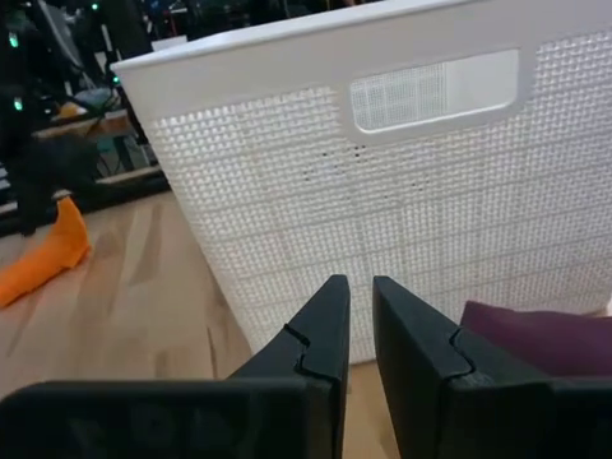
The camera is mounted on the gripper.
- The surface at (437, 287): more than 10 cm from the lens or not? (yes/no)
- Yes.
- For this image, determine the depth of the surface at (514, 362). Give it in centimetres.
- Around 6.2 cm.
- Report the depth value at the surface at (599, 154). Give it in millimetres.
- Around 212 mm.
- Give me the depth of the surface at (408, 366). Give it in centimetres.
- Around 7.6 cm.
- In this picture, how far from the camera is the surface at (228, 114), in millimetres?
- Around 188 mm.
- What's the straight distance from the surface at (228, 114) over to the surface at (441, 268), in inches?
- Around 5.9 in.
